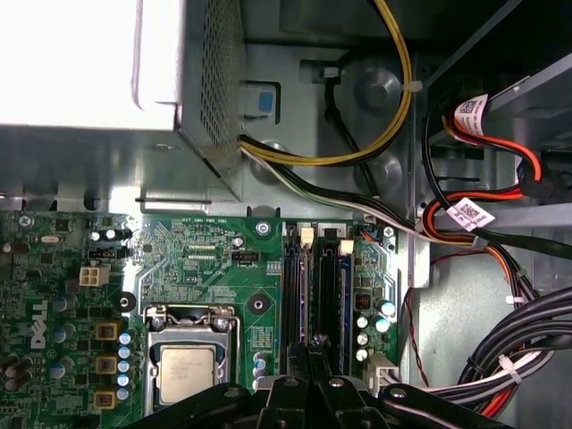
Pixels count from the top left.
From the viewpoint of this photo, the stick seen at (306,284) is eight inches away.
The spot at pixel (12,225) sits eight inches from the camera.
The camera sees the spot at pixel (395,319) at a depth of eight inches.
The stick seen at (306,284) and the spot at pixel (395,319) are two inches apart.
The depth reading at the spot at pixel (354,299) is eight inches.
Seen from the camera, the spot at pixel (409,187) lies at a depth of nine inches.
